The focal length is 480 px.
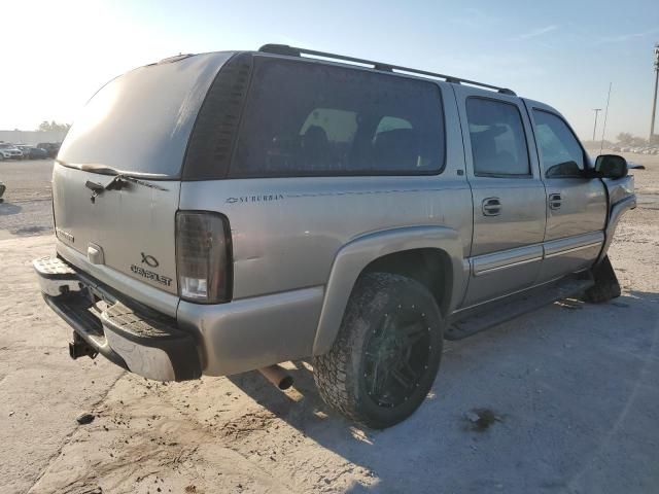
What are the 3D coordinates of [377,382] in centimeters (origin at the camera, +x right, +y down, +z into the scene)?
(27, 77, 272)

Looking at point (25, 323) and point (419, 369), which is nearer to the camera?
point (419, 369)

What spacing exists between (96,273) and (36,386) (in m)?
1.22

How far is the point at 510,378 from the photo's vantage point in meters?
3.41

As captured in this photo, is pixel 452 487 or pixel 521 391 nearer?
pixel 452 487

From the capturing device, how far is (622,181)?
4.85 m

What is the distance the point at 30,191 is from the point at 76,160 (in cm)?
1667

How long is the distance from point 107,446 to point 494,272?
2675mm

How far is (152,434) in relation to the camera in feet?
8.88

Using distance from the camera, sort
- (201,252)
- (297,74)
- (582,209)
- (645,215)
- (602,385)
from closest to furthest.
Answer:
(201,252) < (297,74) < (602,385) < (582,209) < (645,215)

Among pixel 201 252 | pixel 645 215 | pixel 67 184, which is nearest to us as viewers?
pixel 201 252

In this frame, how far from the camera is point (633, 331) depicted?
14.1 feet

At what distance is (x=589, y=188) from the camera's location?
14.1 feet

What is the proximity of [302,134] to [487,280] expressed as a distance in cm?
182

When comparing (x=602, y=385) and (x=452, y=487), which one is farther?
(x=602, y=385)

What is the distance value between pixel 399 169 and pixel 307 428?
161cm

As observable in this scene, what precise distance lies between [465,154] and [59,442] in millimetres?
2976

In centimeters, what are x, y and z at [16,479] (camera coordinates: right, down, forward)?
(-153, 114, 234)

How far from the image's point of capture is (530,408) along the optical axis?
3010 millimetres

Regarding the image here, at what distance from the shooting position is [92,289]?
2662 millimetres

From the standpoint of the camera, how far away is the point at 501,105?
3635mm

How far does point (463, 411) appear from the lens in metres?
2.97

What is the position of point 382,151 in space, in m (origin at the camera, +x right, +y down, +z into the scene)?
(0.30, -0.54, 2.70)
